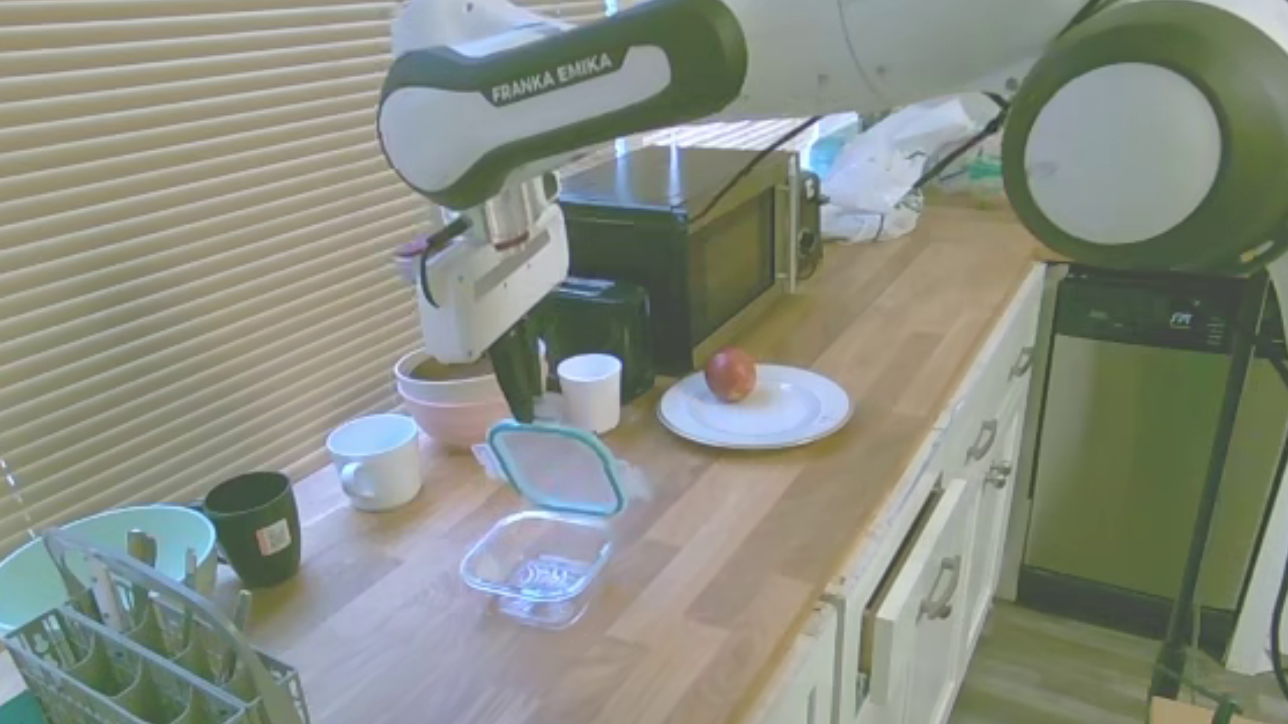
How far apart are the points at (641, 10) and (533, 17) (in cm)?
18.9
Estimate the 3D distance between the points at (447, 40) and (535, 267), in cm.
20.2
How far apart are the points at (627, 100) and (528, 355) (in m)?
0.340
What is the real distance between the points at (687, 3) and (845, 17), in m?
0.078
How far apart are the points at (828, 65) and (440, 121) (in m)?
0.229
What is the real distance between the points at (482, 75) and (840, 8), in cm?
20.5
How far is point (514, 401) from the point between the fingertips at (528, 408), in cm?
1.7
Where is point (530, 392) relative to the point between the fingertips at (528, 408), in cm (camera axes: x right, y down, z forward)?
0.4, -1.4, -2.0
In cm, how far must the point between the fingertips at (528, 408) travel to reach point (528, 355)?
5.4
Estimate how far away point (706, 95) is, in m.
0.473
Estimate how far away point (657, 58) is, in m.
0.472
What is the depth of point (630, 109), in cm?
49.1
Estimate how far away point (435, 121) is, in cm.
54.6
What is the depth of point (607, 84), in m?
0.490
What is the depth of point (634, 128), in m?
0.498
